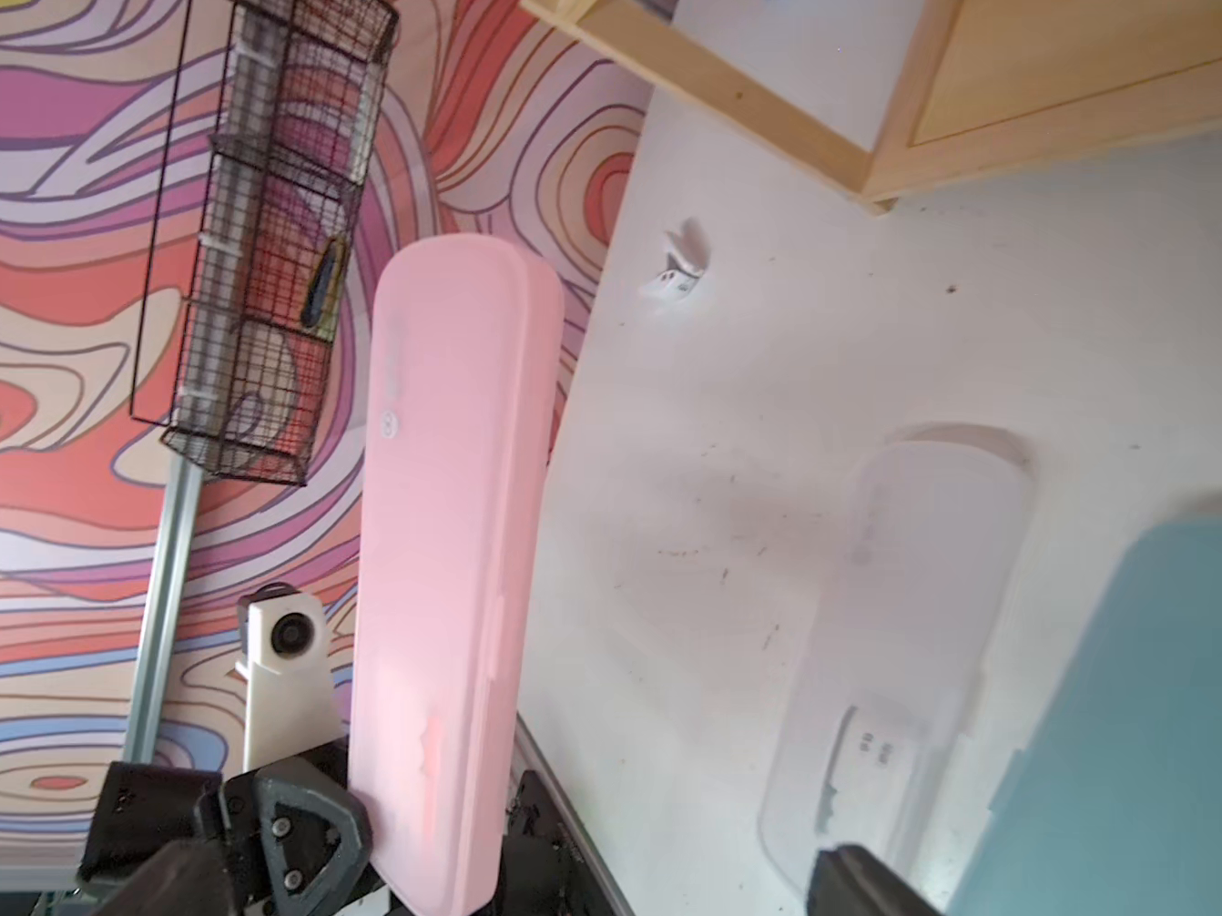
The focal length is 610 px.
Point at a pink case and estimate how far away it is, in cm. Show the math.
Pixel: (467, 303)
Edges: (404, 903), (476, 234)
Span in the image = sqrt((476 - 404)^2 + (903 - 234)^2) = 673 px
Real span: about 21.7 cm
Depth = focal length * real span / span in the image = 610 * 21.7 / 673 = 19.7 cm
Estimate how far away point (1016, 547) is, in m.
0.259
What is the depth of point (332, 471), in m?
0.681
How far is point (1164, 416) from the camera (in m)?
0.224
